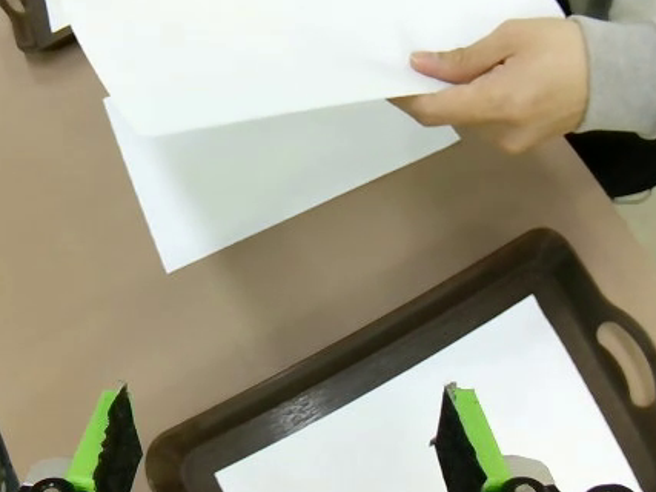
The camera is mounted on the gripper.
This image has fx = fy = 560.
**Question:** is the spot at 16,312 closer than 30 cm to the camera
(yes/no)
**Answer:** no

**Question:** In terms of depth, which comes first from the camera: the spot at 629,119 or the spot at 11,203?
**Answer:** spot at 629,119

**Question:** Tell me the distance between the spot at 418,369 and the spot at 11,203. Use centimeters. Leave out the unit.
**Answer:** 41.7

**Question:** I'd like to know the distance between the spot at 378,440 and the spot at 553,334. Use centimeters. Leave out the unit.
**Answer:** 17.1

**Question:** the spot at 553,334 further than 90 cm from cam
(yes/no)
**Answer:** no

